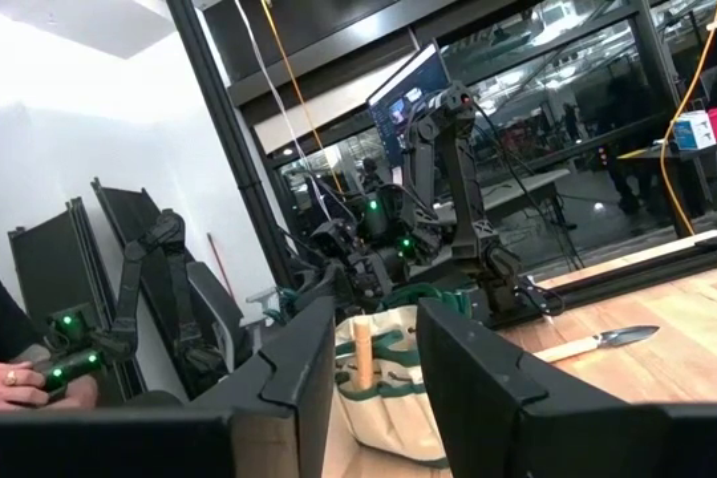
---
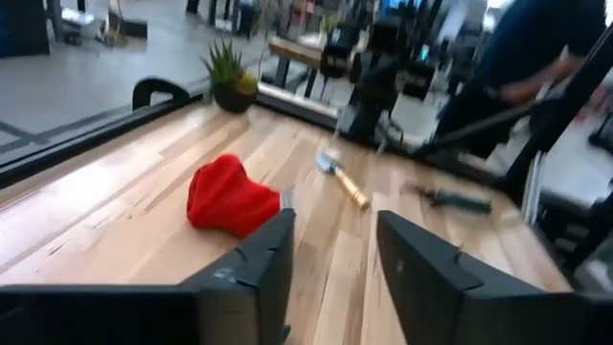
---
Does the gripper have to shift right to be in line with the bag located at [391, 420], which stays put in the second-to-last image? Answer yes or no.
yes
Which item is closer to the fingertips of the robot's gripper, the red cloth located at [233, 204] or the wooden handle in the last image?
red cloth
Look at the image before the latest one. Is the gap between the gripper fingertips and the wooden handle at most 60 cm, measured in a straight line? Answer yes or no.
yes
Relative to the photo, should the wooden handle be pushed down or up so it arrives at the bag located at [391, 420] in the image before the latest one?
down
